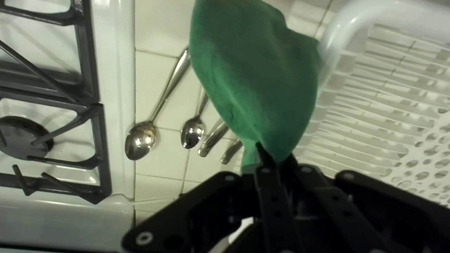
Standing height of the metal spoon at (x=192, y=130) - 20 mm
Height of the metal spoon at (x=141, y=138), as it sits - 27 mm
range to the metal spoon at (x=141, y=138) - 360 mm
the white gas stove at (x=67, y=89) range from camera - 316 mm
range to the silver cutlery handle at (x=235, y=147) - 394 mm
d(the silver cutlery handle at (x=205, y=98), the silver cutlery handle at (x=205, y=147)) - 89 mm
